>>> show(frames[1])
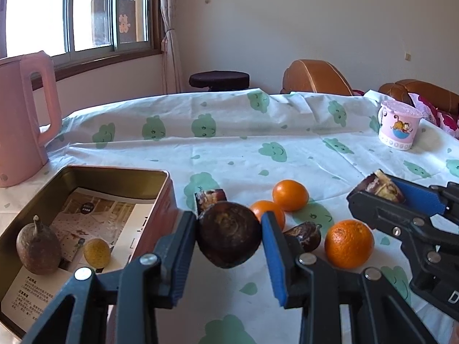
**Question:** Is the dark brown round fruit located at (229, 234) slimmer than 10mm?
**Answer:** no

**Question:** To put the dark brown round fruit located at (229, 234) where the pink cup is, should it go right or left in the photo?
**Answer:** right

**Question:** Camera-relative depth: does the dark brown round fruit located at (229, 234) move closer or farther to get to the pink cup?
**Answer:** farther

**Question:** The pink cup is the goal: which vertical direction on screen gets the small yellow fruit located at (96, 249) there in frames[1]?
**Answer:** up

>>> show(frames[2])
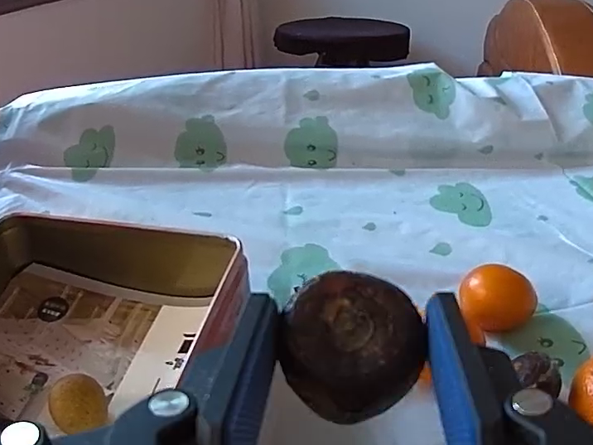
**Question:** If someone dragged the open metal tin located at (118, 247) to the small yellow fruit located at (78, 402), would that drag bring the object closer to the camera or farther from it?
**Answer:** closer

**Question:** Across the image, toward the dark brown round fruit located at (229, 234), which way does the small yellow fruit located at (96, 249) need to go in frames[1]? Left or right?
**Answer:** right

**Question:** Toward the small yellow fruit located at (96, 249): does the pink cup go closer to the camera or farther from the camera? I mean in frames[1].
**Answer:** closer

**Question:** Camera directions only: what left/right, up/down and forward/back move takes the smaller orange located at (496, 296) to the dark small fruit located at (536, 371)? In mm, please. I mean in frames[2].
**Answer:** right by 1mm, down by 18mm, back by 56mm

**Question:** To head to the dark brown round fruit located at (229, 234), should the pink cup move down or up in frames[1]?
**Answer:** down

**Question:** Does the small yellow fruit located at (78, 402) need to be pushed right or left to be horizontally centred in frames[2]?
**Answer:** right

